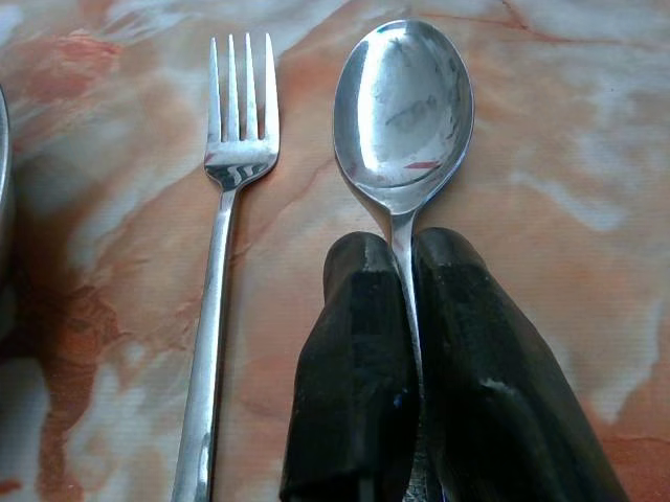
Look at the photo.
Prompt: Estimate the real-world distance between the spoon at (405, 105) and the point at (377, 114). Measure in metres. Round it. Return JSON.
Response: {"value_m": 0.01}

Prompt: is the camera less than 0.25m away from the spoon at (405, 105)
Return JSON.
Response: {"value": true}

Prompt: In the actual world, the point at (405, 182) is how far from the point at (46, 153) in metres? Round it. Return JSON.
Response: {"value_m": 0.12}

